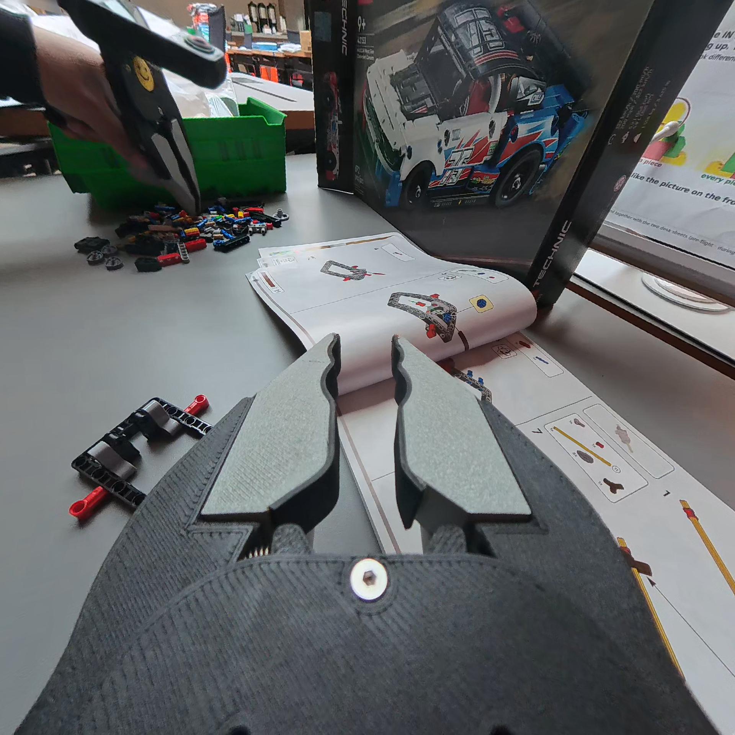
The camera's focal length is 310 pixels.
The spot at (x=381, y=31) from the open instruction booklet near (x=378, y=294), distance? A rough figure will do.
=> ~339 mm.
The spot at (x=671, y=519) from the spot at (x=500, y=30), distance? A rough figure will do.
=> ~358 mm.
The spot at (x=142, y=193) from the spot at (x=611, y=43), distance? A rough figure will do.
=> ~527 mm.
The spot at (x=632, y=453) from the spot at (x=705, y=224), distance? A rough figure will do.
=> ~202 mm.
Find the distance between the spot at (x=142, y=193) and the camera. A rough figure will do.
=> ~434 mm.
